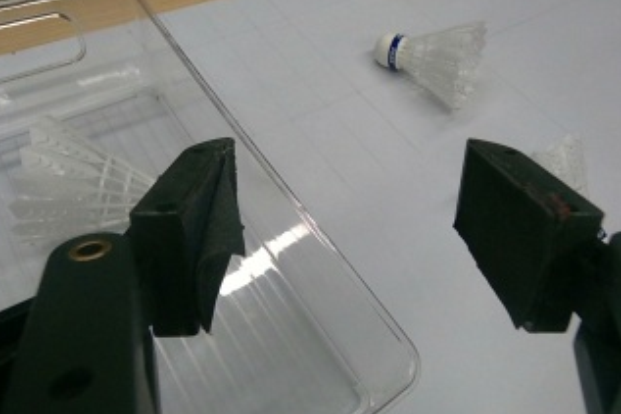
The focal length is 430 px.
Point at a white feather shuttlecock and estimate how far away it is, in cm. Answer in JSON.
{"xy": [81, 189], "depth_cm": 19.5}
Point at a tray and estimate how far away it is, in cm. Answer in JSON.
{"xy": [302, 363], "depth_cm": 20.8}
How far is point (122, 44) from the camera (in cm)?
32.2
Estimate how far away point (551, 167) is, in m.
0.237
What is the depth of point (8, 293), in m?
0.209
